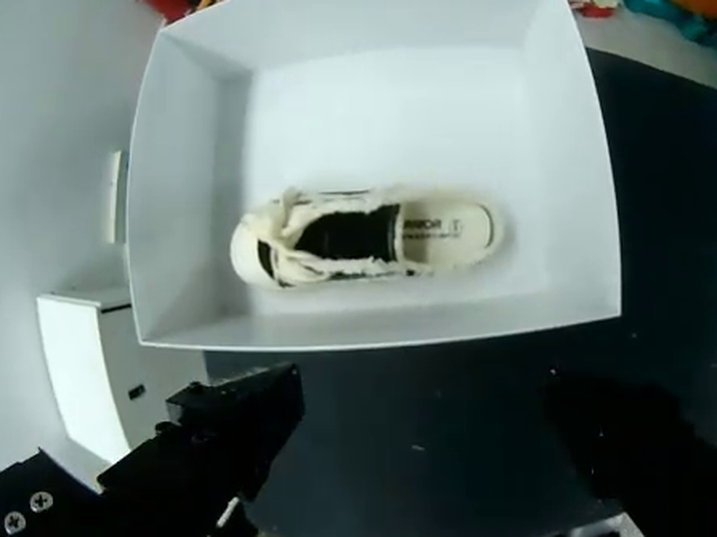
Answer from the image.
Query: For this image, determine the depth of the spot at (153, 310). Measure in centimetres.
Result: Roughly 27.1 cm from the viewpoint.
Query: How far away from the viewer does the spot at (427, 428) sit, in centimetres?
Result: Approximately 34.6 cm.
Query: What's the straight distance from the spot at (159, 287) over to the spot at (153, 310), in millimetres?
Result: It's about 23 mm.
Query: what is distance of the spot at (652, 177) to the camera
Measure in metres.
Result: It's 0.282 m away.
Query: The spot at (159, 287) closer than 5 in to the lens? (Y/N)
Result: N.
